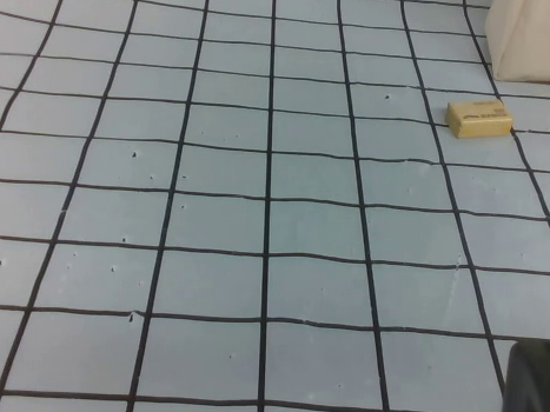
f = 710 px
range to the spot at pixel x=146, y=329 (centimetres)	29.1
the eraser seen at x=479, y=117 z distance from camera (centimetres)	41.1
the spot at pixel x=482, y=179 z-depth (centimetres)	38.5
distance camera to the spot at pixel x=298, y=265 (centimetres)	32.5
